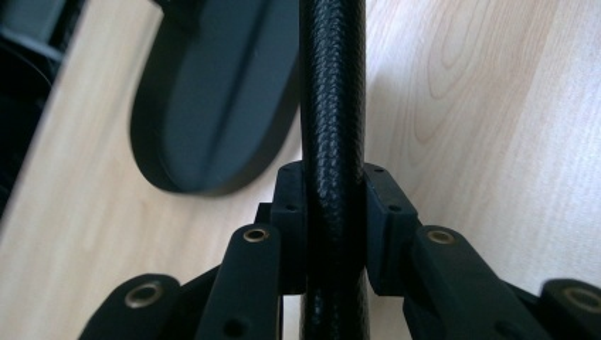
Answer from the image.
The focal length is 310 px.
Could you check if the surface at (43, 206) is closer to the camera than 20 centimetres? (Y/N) N.
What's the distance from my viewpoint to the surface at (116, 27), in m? 0.365 metres.
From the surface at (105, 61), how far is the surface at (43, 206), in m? 0.189 metres.
